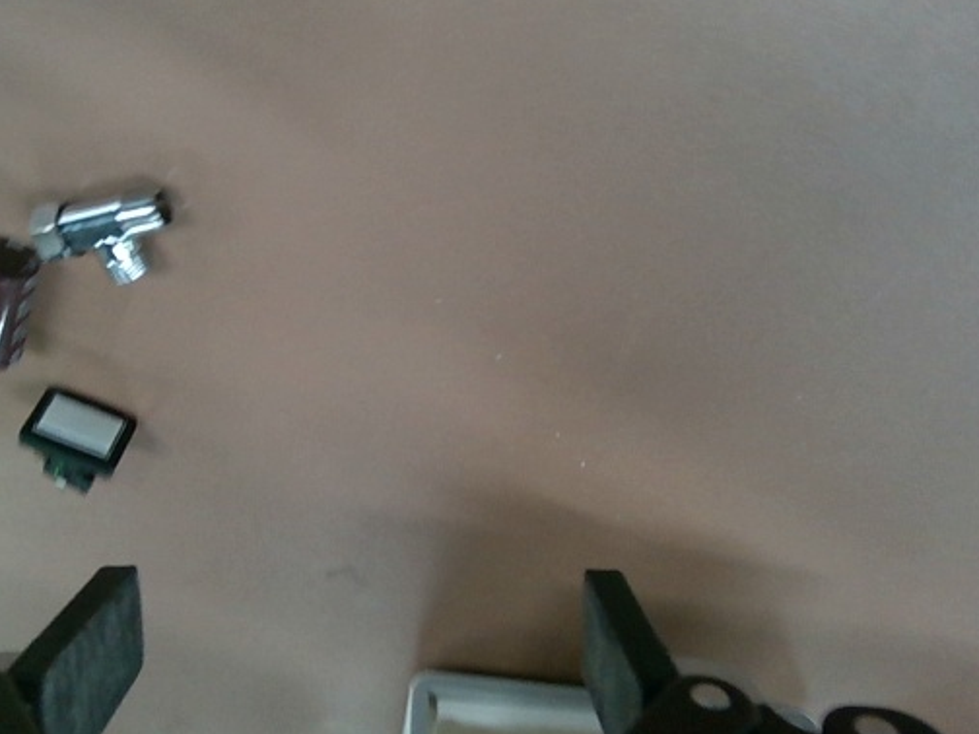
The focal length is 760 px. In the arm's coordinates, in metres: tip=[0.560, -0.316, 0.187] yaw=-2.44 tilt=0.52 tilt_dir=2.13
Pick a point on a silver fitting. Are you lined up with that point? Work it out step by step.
Silver fitting: pixel (105, 226)
Spot straight below the gripper: (417, 218)
Gap right in the image ≈ -0.131 m
Gap up in the image ≈ 0.001 m
Image right, in the arm's axes = (cos(yaw), sin(yaw)) = (cos(-2.44), sin(-2.44)) = (-0.764, -0.645)
Image up, in the arm's axes = (-sin(yaw), cos(yaw)) = (0.645, -0.764)
Move = gap right × image right + gap up × image up = -0.131 × (-0.764, -0.645) + 0.001 × (0.645, -0.764) = (0.101, 0.084) m
New position = tip + move = (0.560, -0.316) + (0.101, 0.084) = (0.661, -0.232) m
Distance to move = √(0.101² + 0.084²) = 0.131 m
Lined up (within 0.02 m)? 0.131 ≥ 0.02, so no
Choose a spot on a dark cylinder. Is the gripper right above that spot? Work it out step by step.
Dark cylinder: pixel (2, 268)
Spot straight below the gripper: (417, 218)
Gap right in the image ≈ -0.183 m
Gap up in the image ≈ -0.020 m
Image right, in the arm's axes = (cos(yaw), sin(yaw)) = (cos(-2.44), sin(-2.44)) = (-0.764, -0.645)
Image up, in the arm's axes = (-sin(yaw), cos(yaw)) = (0.645, -0.764)
Move = gap right × image right + gap up × image up = -0.183 × (-0.764, -0.645) + (-0.020) × (0.645, -0.764) = (0.127, 0.133) m
New position = tip + move = (0.560, -0.316) + (0.127, 0.133) = (0.687, -0.183) m
Distance to move = √(0.127² + 0.133²) = 0.184 m
Lined up (within 0.02 m)? 0.184 ≥ 0.02, so no
